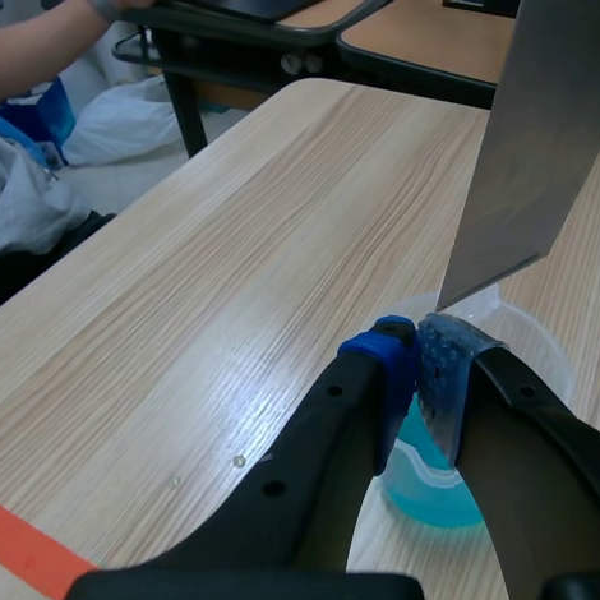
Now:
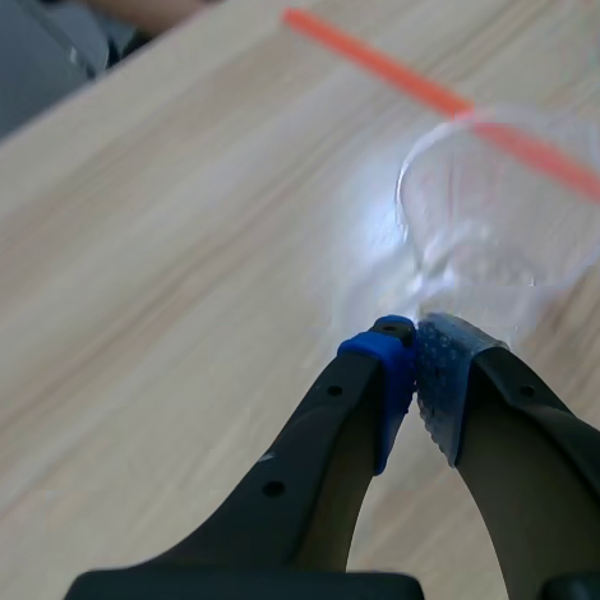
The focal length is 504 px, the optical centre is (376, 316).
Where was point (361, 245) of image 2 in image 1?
out of view
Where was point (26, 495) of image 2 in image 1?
out of view
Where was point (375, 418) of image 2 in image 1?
on the gripper
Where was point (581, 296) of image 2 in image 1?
out of view
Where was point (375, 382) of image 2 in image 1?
on the gripper
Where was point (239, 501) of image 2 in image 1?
on the gripper
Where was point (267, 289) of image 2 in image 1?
out of view
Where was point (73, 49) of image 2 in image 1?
out of view
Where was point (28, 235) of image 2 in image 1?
out of view
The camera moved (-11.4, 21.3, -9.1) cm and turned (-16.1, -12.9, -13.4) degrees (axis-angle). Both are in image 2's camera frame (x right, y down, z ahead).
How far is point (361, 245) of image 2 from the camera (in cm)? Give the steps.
Match in image 1: out of view, so can't triangulate
Estimated depth ~ 31.2 cm
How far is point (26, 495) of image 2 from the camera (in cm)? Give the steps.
Match in image 1: out of view, so can't triangulate
Estimated depth ~ 25.9 cm
